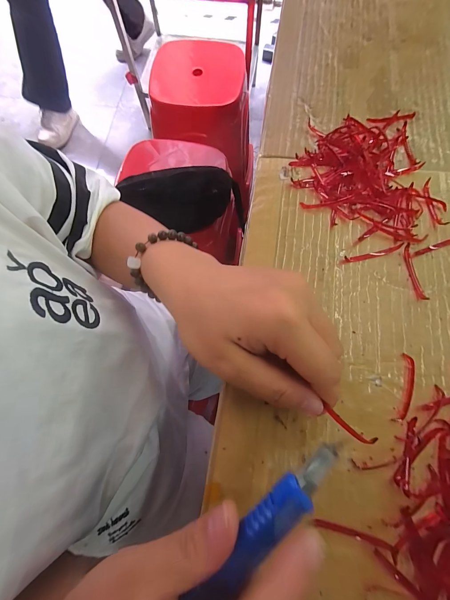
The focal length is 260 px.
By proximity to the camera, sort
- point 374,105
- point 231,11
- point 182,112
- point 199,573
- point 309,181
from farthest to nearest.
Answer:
point 231,11 > point 182,112 > point 374,105 > point 309,181 > point 199,573

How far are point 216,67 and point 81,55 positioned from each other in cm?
126.4

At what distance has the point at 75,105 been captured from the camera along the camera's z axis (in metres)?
1.39

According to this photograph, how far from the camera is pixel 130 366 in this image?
0.793 ft

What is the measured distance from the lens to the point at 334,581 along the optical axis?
146 mm

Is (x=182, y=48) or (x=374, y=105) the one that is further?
(x=182, y=48)

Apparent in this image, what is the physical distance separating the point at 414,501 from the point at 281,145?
28.3 cm

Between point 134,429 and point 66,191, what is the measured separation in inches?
9.08

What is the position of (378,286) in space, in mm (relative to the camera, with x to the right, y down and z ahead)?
(117, -11, 195)

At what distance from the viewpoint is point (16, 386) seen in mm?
158

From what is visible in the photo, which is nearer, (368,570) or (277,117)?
(368,570)

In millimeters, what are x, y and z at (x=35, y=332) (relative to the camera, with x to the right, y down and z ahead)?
(-120, 20, 162)

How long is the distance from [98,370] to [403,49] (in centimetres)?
43.7

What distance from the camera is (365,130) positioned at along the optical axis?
231 mm

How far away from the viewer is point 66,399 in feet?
0.60

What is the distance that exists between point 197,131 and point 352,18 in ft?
1.80

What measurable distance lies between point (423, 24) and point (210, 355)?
42.2cm

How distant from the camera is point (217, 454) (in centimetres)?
16.7

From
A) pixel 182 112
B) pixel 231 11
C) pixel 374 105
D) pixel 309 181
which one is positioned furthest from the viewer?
pixel 231 11

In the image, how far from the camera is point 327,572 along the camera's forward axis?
0.15 meters

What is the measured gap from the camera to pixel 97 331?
0.658ft

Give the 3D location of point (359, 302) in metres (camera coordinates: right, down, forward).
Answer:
(0.101, 0.002, 0.192)
